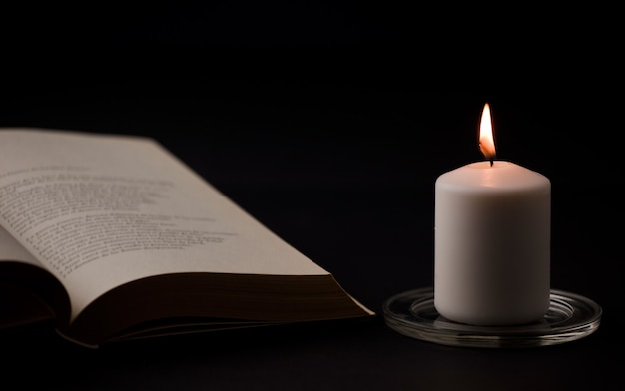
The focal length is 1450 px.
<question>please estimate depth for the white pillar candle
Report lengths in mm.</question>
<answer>approx. 673 millimeters</answer>
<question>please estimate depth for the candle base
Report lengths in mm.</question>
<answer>approx. 672 millimeters</answer>
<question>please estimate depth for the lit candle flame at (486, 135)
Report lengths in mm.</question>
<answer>approx. 692 millimeters</answer>
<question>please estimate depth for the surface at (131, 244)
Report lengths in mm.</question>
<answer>approx. 729 millimeters</answer>
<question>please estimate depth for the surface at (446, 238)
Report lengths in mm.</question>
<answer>approx. 688 millimeters</answer>
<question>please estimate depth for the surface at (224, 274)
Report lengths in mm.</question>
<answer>approx. 694 millimeters</answer>
